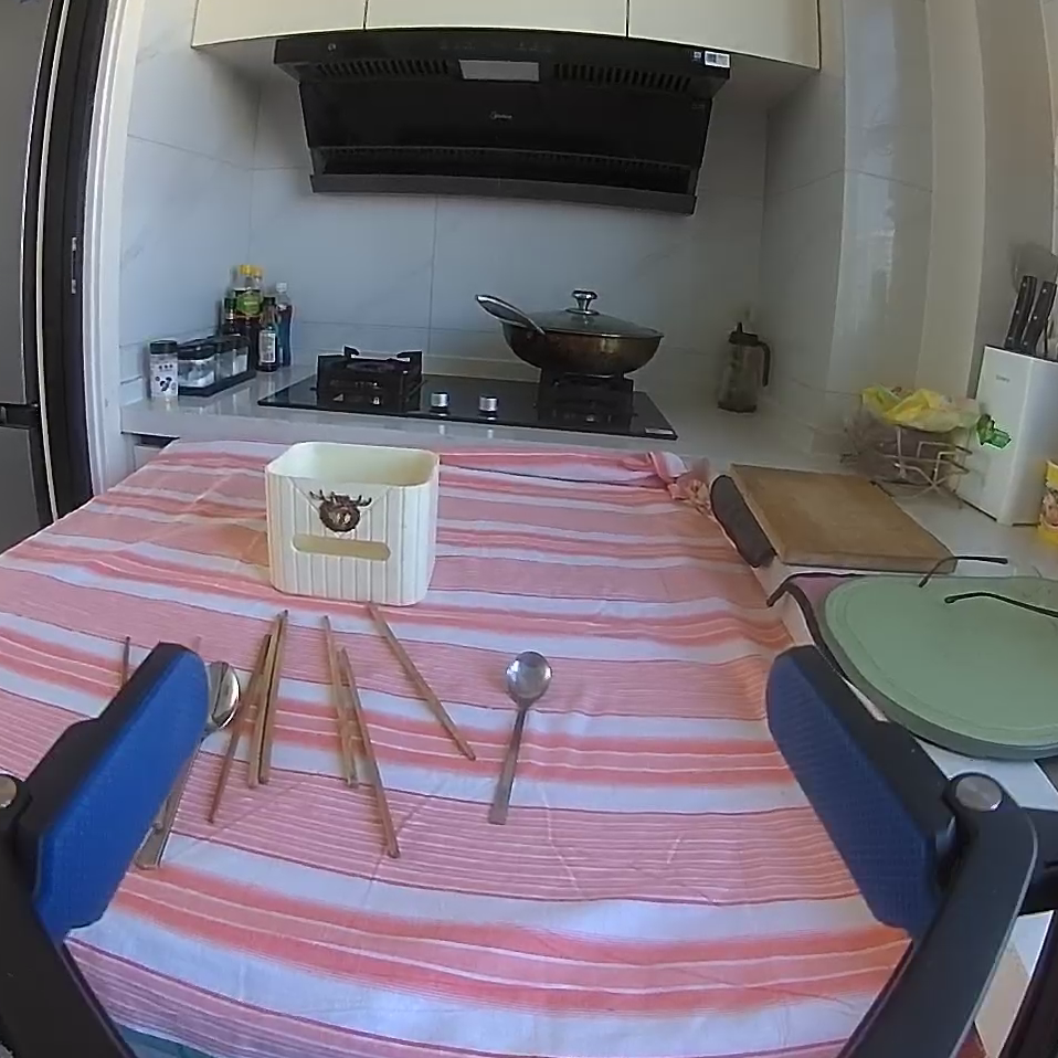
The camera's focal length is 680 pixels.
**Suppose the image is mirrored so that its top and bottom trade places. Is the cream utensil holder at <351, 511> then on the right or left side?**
left

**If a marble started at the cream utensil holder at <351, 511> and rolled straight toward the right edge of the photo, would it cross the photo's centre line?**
yes

